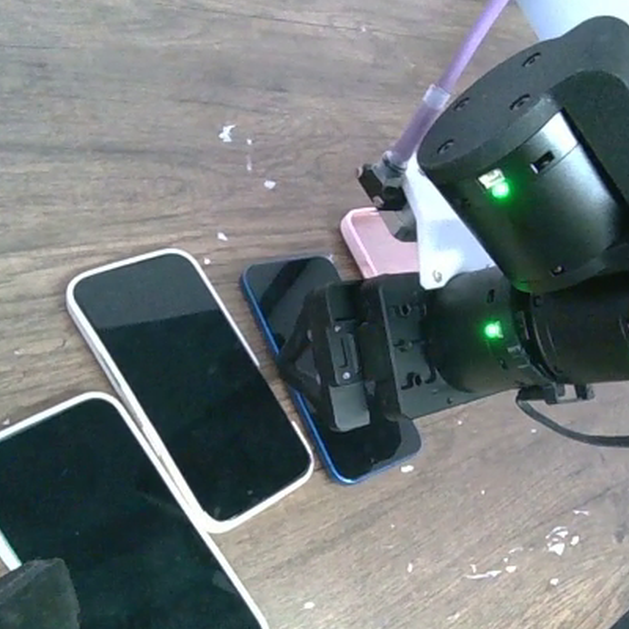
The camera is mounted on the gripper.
Along whichever side is longest, how long is the white-rimmed phone at [156, 326]?
a) 0.152 m b) 0.297 m
-> a
Let me check the distance from the pink phone case at [379, 253] to the blue phone at [275, 285].
a) 0.098 m b) 0.052 m c) 0.185 m
-> a
What's the distance to the blue phone at [275, 285] from the camera position?
a) 0.386 m b) 0.769 m
-> a
